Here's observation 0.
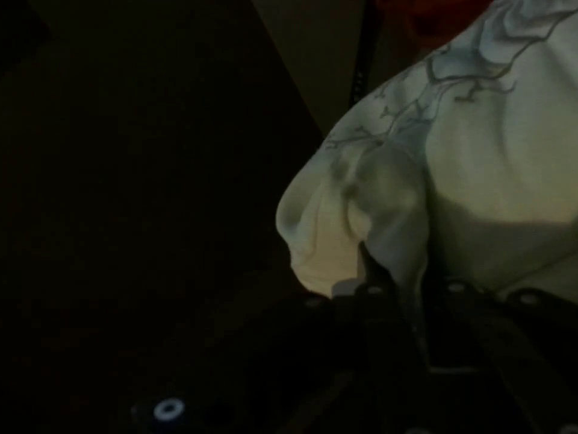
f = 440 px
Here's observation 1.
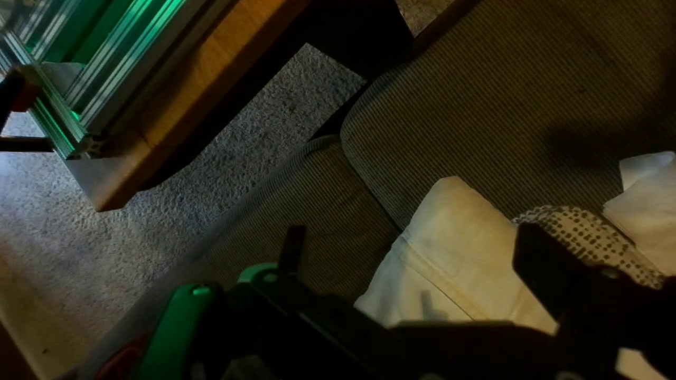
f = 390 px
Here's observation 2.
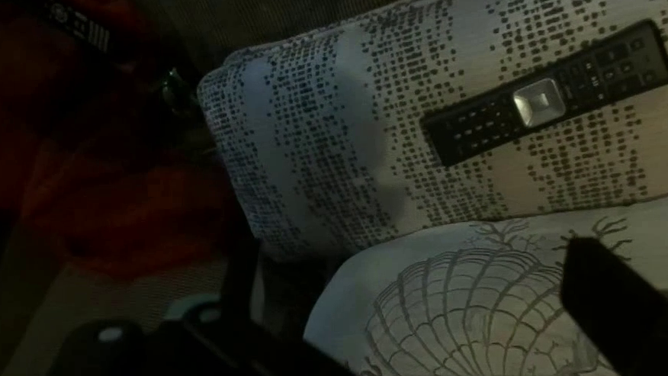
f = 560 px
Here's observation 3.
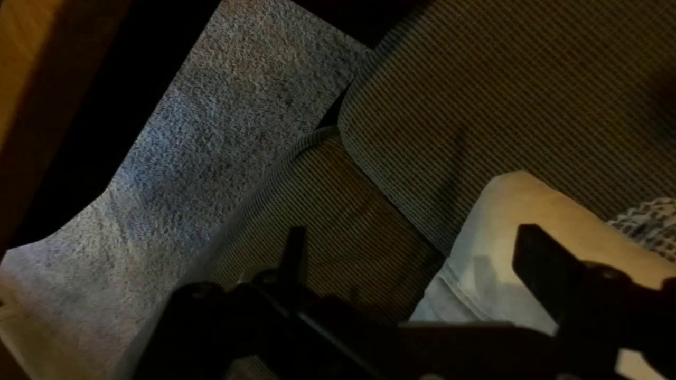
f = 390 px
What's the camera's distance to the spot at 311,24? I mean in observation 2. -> About 72 centimetres.
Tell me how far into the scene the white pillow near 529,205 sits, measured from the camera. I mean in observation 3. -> Depth: 25 centimetres.
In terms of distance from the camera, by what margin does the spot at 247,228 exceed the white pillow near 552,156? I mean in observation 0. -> About 155 centimetres.
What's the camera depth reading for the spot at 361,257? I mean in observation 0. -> Depth: 15 centimetres.
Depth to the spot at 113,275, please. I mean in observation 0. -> 169 centimetres from the camera.
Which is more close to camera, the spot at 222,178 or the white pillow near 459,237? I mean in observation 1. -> I'd say the white pillow near 459,237.
